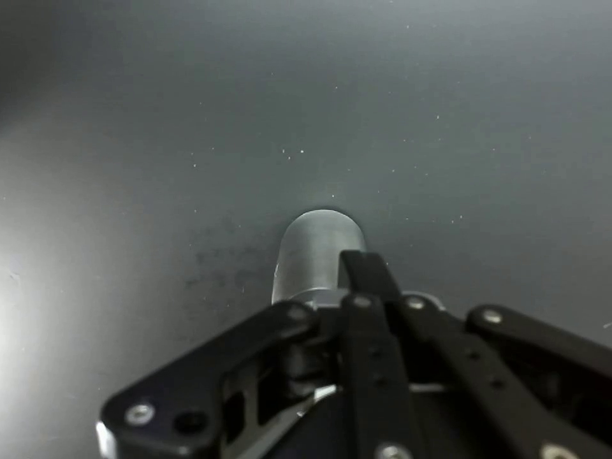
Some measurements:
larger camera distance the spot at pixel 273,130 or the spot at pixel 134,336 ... The spot at pixel 134,336
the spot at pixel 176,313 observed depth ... 57.5 cm
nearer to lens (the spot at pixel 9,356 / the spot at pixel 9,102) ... The spot at pixel 9,102
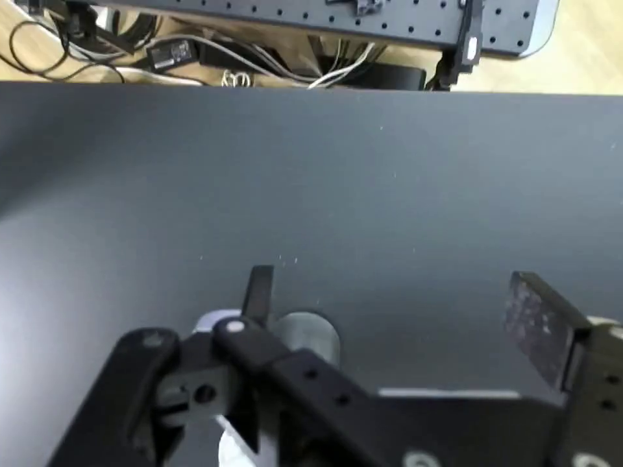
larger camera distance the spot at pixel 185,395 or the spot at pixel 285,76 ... The spot at pixel 285,76
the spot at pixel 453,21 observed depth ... 51.9 cm
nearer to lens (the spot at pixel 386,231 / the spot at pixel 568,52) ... The spot at pixel 386,231
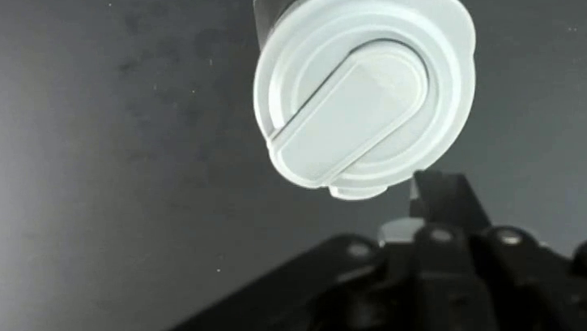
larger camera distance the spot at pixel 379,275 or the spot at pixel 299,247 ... The spot at pixel 299,247
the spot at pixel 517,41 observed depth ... 47.0 cm
